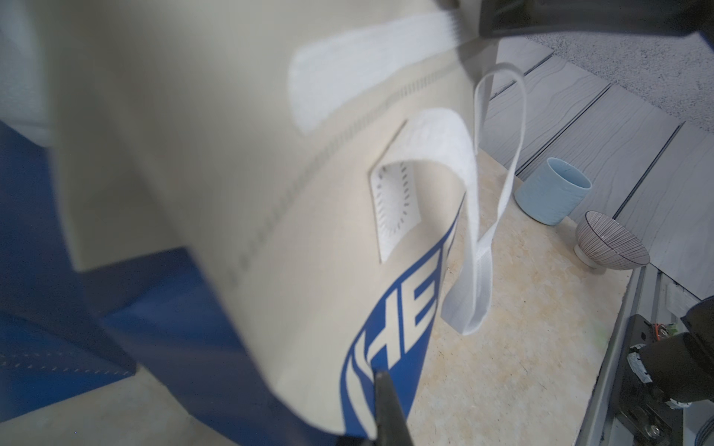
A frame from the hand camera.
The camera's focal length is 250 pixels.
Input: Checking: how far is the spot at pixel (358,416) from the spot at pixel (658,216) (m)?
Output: 0.716
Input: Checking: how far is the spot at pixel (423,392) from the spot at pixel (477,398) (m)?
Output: 0.061
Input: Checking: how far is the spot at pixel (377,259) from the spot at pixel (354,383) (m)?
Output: 0.032
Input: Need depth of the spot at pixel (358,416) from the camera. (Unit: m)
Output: 0.074
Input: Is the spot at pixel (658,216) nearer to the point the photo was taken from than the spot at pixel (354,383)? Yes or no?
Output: no
